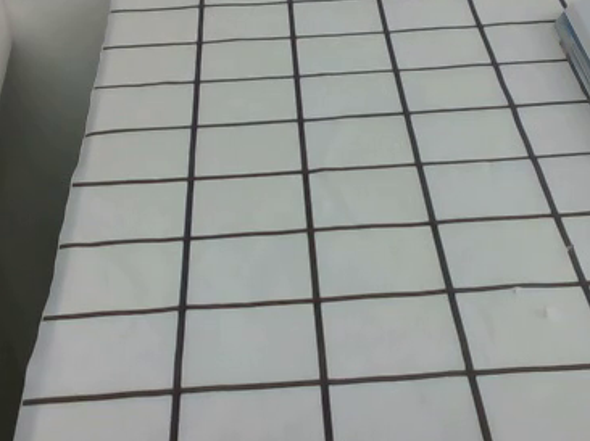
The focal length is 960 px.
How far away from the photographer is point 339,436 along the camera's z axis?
0.301m

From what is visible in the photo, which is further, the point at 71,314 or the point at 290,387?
the point at 71,314

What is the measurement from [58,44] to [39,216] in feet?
0.430

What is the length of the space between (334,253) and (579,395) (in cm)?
10.7

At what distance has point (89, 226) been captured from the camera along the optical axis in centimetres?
39.1

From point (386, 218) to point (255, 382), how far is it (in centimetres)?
9.8

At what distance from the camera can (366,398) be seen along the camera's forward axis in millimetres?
312

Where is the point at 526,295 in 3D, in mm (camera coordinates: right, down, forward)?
(83, 27, 345)

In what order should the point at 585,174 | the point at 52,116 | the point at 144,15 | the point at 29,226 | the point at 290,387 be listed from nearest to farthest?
the point at 290,387 → the point at 585,174 → the point at 144,15 → the point at 52,116 → the point at 29,226

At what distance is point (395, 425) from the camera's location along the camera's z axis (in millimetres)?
303

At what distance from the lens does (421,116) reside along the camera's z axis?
440 mm

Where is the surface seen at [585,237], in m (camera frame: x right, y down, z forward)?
(0.111, 0.006, 0.368)

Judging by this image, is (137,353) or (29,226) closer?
(137,353)

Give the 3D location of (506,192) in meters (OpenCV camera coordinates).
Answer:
(0.087, -0.012, 0.393)

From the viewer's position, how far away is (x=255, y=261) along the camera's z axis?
36.8cm

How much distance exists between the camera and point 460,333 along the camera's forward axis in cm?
33.2

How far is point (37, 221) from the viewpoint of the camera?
2.183ft

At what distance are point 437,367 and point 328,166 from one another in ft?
0.404

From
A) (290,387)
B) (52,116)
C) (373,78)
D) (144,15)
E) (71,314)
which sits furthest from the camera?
(52,116)

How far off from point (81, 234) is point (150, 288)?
47 millimetres

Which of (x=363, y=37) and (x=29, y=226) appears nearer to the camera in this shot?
(x=363, y=37)

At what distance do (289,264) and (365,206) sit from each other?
4.6 centimetres

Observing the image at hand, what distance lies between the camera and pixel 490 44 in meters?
0.487
